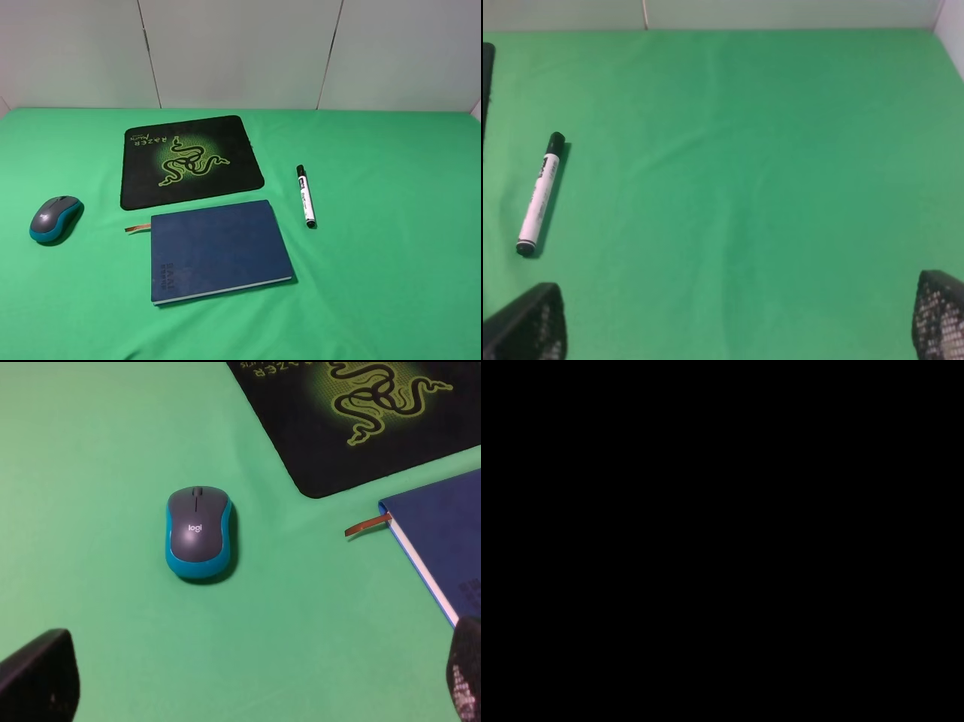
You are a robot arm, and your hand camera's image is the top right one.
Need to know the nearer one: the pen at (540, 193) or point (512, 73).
pen at (540, 193)
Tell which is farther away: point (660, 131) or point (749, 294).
point (660, 131)
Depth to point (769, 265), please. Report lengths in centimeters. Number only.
39.9
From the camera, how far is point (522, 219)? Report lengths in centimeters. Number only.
43.4
